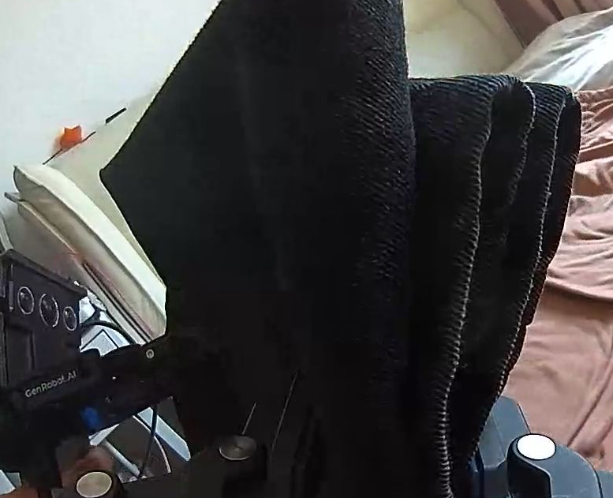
Operator: Estimate the camera's range to the spot at (365, 171).
Robot: 7.5cm
Operator: What's the distance from my viewpoint to the spot at (494, 417)?
Robot: 8.7cm
Operator: What's the range from the camera to the spot at (300, 40)?
Robot: 7.5cm
Operator: I'm trying to figure out if the spot at (455, 244) or the spot at (137, 168) is closer to the camera. Which?
Robot: the spot at (455, 244)
Operator: I want to know how far the spot at (552, 76) is from the camera.
Robot: 114.7cm
Operator: Measure the spot at (494, 417) to the spot at (137, 168), straight line.
Robot: 10.5cm
